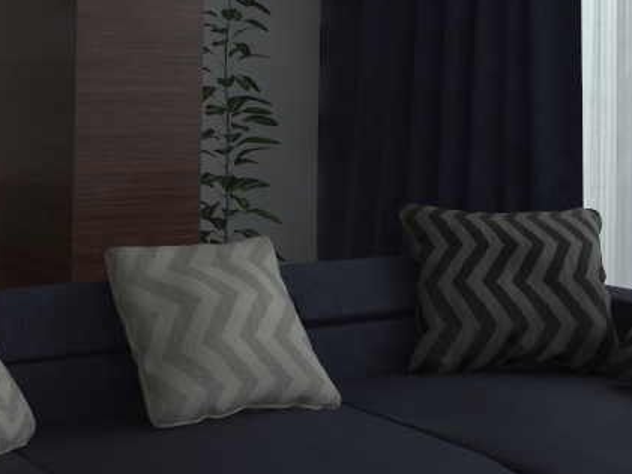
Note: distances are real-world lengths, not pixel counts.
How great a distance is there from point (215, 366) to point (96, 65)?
4.80 ft

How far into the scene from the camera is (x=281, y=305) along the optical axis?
10.7 ft

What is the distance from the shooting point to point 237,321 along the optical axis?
3.13 m

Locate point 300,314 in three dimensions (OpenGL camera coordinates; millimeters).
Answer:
(-38, -199, -3527)

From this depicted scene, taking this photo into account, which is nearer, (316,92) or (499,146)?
(499,146)

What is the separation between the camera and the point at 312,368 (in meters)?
3.22

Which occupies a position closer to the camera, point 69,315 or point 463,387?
point 69,315

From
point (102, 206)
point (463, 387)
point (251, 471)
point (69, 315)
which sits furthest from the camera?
point (102, 206)

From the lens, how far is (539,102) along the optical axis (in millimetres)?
4717

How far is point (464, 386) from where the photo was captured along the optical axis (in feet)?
11.2

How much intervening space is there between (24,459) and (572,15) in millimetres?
2608

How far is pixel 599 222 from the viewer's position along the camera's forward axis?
3.83 m

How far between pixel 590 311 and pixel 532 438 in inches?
29.1

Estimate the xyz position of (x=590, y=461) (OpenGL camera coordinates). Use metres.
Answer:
(0.57, -0.46, -2.82)

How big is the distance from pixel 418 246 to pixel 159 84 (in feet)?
3.63

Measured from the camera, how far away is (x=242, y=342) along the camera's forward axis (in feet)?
10.2

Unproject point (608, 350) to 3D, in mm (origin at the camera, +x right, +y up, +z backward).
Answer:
(789, -301, -3622)

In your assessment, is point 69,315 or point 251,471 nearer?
point 251,471

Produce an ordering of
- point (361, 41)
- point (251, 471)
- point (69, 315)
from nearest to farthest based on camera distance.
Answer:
point (251, 471) → point (69, 315) → point (361, 41)

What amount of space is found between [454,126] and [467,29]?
38cm

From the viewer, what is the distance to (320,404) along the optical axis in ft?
10.5

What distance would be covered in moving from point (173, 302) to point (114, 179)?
1225 millimetres

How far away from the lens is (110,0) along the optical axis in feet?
13.7
